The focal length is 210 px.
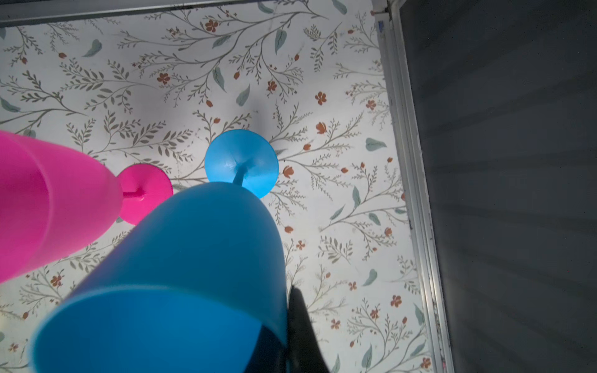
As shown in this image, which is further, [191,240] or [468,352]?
[468,352]

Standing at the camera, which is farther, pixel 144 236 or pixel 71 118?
pixel 71 118

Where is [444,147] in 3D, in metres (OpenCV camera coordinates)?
(0.235, -0.048, 0.312)

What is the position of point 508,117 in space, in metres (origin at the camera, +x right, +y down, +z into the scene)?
(0.239, -0.065, 0.225)

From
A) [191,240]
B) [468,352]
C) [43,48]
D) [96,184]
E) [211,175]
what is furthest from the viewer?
[468,352]

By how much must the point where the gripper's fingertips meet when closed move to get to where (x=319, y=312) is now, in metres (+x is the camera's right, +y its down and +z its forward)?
(0.046, 0.120, 0.197)

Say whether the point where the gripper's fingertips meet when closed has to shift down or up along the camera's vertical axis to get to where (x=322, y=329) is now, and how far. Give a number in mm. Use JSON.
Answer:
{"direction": "down", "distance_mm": 142}

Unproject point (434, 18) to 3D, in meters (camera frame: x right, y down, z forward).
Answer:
(0.209, -0.216, 0.296)

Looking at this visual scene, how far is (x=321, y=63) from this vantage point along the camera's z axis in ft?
0.977

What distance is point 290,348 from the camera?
0.204ft

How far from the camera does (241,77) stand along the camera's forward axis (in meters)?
0.287

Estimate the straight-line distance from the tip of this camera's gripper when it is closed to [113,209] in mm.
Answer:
159

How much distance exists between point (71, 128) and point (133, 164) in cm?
8.6

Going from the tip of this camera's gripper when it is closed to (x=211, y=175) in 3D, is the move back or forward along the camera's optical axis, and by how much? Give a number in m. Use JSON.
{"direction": "forward", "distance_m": 0.115}

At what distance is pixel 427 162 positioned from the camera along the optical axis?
34.9 cm

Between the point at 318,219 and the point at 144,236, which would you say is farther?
the point at 318,219

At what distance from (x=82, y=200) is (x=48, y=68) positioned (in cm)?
26.2

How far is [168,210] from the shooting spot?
0.088 meters

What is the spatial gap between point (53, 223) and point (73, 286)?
0.229m

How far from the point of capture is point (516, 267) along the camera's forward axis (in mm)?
239

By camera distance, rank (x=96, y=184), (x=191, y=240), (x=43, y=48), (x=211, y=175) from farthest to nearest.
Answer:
(x=43, y=48) → (x=211, y=175) → (x=96, y=184) → (x=191, y=240)

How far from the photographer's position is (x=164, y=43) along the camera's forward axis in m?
0.278

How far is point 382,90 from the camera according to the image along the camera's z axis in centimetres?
30.6

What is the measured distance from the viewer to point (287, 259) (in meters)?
0.289

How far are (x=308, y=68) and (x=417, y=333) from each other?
39.0cm

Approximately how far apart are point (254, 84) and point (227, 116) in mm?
56

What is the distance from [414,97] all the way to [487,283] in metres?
0.278
